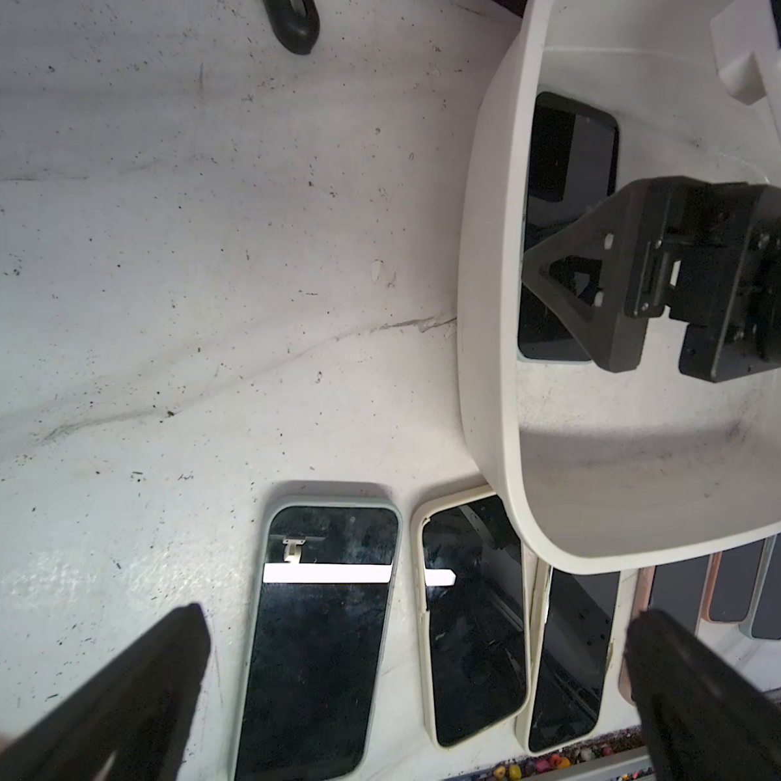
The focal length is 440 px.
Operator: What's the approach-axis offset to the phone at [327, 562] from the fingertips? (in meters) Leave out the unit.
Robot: 0.104
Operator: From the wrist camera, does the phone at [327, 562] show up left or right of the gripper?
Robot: left
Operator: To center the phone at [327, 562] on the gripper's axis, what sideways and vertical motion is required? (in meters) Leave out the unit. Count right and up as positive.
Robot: [-0.051, -0.093]
